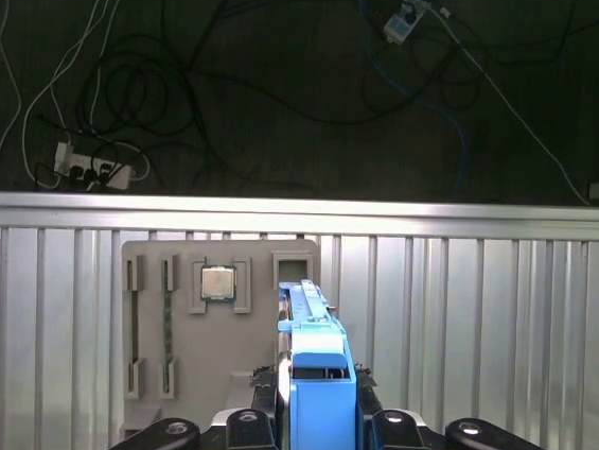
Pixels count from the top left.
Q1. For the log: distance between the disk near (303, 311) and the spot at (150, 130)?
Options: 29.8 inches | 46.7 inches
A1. 46.7 inches

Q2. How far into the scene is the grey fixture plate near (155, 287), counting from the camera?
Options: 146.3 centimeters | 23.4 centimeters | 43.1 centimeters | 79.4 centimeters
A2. 43.1 centimeters

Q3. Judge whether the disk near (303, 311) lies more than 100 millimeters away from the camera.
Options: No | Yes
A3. Yes

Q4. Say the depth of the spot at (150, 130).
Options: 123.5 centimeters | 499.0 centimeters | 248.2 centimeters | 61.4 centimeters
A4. 123.5 centimeters

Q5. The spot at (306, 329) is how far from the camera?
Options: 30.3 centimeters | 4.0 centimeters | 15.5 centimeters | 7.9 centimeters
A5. 15.5 centimeters

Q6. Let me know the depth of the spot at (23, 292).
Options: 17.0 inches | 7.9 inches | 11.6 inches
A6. 17.0 inches

